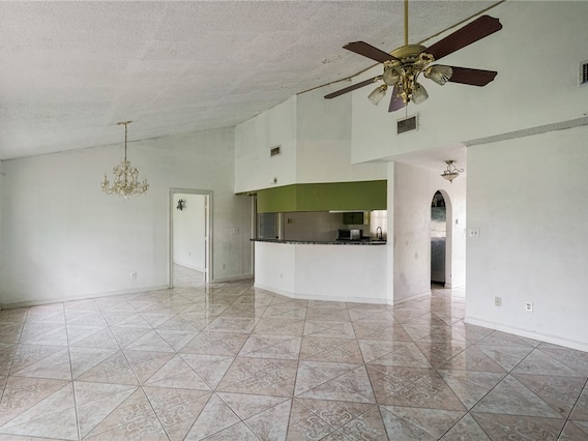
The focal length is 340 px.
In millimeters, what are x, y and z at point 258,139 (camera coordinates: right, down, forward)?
(-760, -1711, 7054)

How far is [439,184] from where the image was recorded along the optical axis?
6846 mm

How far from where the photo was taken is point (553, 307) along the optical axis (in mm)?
3986

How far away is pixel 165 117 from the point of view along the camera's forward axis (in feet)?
16.6

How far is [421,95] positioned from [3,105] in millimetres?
3604

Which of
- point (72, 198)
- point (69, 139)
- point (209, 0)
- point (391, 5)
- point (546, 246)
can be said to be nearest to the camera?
point (209, 0)

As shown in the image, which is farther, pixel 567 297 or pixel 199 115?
pixel 199 115

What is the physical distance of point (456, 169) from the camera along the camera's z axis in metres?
6.02

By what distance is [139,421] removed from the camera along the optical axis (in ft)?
7.65

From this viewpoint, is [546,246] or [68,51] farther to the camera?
[546,246]

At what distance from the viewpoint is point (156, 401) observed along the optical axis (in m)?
2.60

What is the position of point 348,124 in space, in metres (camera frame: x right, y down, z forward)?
(0.94, -1.67, 5.89)

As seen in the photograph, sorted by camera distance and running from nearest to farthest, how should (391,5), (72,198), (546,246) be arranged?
1. (391,5)
2. (546,246)
3. (72,198)

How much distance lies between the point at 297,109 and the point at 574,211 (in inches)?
165

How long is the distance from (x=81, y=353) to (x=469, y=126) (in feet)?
17.2

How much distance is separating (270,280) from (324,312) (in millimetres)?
1807

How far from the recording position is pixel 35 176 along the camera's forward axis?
18.1ft

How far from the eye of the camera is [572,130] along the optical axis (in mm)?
3797

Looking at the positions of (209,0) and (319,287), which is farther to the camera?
(319,287)

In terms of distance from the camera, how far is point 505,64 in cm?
399

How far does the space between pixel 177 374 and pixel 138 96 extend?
9.72 feet

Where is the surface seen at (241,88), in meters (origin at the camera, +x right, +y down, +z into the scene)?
(-0.74, -1.85, 4.67)

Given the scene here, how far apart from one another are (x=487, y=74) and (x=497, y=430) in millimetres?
2610
